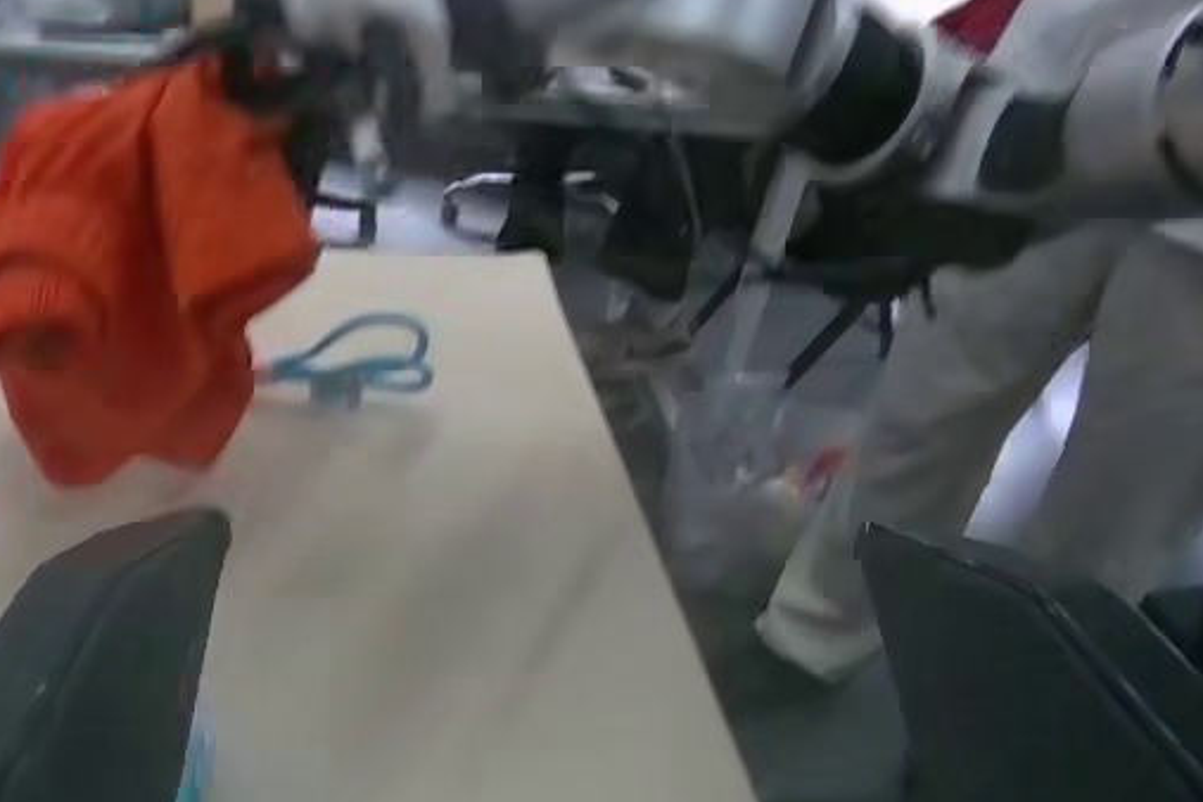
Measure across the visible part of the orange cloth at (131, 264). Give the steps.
True span ≈ 16.4 cm
Endpoints: (28, 447), (225, 100)
Apparent span = √((225 - 28)² + (447 - 100)²) = 399 px
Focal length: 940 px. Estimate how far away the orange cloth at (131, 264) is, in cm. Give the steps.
Depth = focal length × true span / apparent span = 940 × 16.4 / 399 = 38.6 cm
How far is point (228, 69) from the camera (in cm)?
34.7
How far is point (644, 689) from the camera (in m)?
0.365
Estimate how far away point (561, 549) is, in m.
0.426
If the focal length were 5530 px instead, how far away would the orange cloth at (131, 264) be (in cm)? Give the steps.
Depth = focal length × true span / apparent span = 5530 × 16.4 / 399 = 227.3 cm
